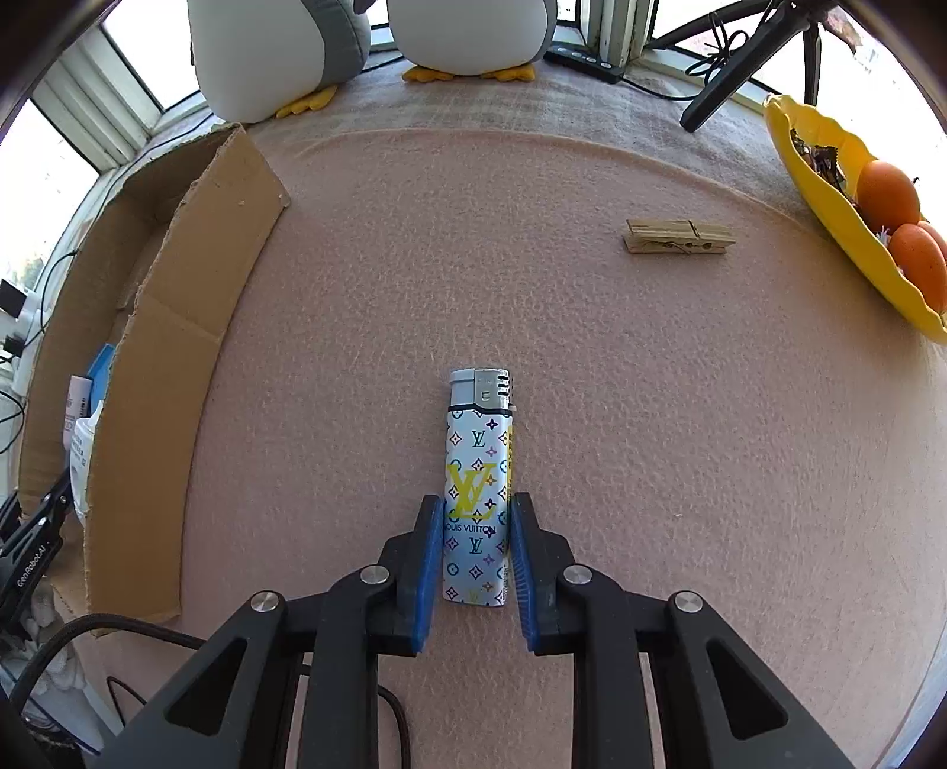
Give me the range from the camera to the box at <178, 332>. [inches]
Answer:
4.6 in.
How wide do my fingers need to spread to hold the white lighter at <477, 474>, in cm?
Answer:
2.2 cm.
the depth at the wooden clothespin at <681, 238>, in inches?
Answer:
5.2 in.
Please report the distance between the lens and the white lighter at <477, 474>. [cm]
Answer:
11.7 cm.
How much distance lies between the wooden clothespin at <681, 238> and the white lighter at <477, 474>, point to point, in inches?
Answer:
5.3 in.
